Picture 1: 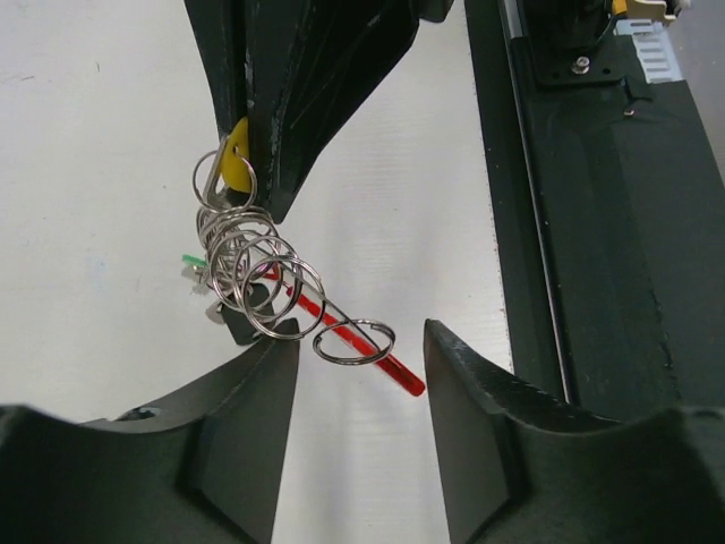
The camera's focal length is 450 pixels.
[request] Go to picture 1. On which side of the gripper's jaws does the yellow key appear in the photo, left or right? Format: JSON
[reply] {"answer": "left"}
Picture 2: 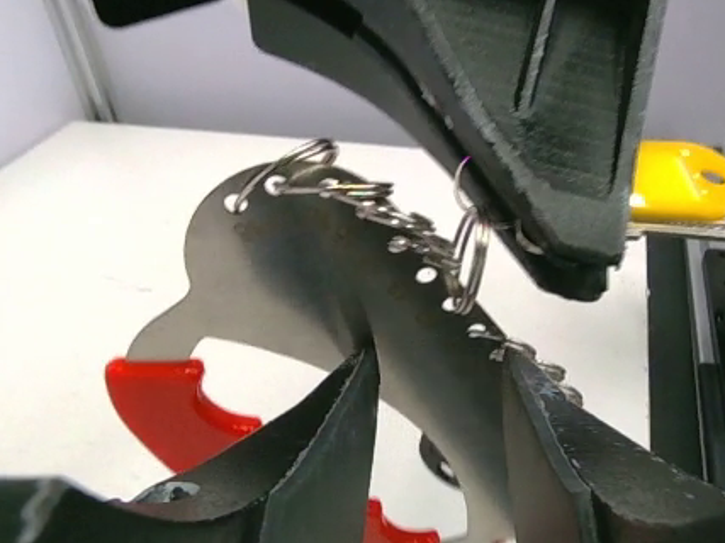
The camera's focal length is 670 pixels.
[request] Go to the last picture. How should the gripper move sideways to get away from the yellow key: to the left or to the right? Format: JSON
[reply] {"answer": "left"}
